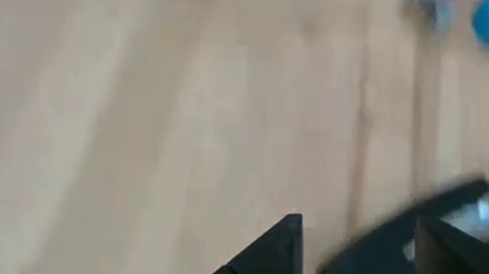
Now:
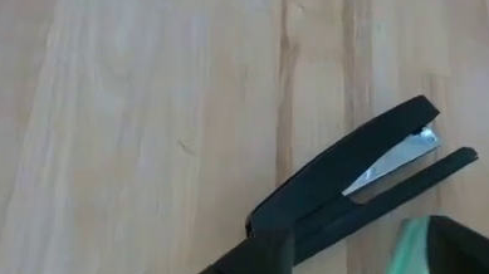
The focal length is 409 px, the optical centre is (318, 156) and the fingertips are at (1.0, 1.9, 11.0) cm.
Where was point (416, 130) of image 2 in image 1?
[474, 203]
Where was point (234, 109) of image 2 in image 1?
[315, 172]
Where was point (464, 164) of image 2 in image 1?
out of view
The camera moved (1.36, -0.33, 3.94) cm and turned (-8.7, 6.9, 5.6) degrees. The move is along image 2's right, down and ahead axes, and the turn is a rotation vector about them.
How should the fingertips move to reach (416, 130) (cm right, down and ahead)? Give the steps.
Match in image 1: (474, 203)
Lens distortion: small
Corrected for the turn = (474, 203) rotated by (8.7, -6.9, -5.6) degrees = (420, 128)
Parallax in x = 420 - 416 = 4 px, too small to triangulate
Depth: about 26.1 cm
Right of the camera = (x - centre x) * depth / focal length = (416 - 318) * 26.1 / 409 = 6.3 cm
Down from the camera = (y - centre y) * depth / focal length = (130 - 156) * 26.1 / 409 = -1.7 cm
Offset = (right, down, depth) - fingertips = (6.3, -1.7, 26.1) - (1.0, 1.9, 11.0) = (5.3, -3.6, 15.1) cm
Is that point where the fingertips would close? no
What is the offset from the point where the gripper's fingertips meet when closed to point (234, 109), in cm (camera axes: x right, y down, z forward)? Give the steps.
Match in image 1: (315, 172)
Lens distortion: small
Corrected for the turn = (315, 172) rotated by (8.7, -6.9, -5.6) degrees = (264, 112)
Parallax in x = 264 - 234 = 30 px
Pixels from centre = 264 - 318 = -54 px
Depth = (focal length * move right - pixels from centre * move ahead) / parallax = (409 * 1.36 - (-54) * 3.94) / 30 = (556.24 - (-212.76)) / 30 = 769 / 30 = 25.6 cm
Right of the camera = (x - centre x) * depth / focal length = (234 - 318) * 25.6 / 409 = -5.3 cm
Down from the camera = (y - centre y) * depth / focal length = (109 - 156) * 25.6 / 409 = -2.9 cm
Offset = (right, down, depth) - fingertips = (-5.3, -2.9, 25.6) - (1.0, 1.9, 11.0) = (-6.3, -4.8, 14.6) cm
Is that point where the fingertips would close? no
